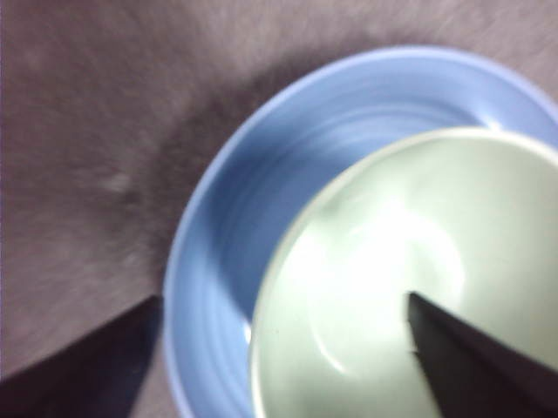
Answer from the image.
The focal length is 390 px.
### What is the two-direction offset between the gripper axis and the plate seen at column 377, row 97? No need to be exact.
right by 4 centimetres, up by 6 centimetres

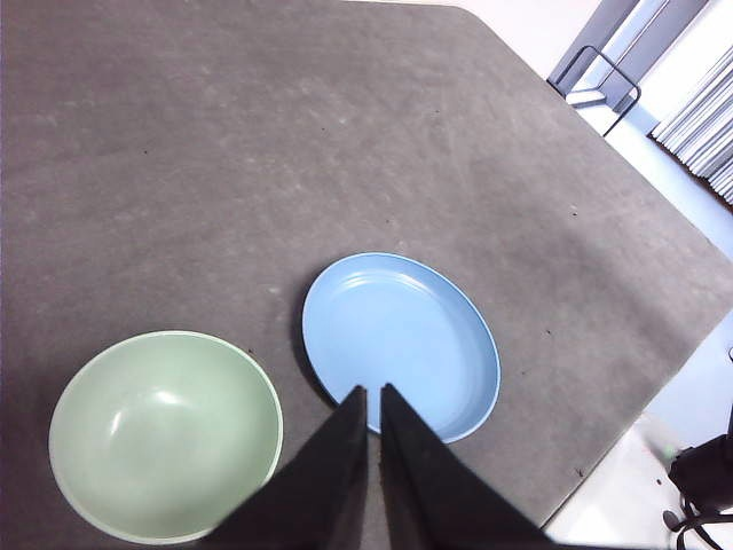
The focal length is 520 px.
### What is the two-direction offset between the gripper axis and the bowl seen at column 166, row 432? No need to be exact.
left by 15 centimetres, down by 16 centimetres

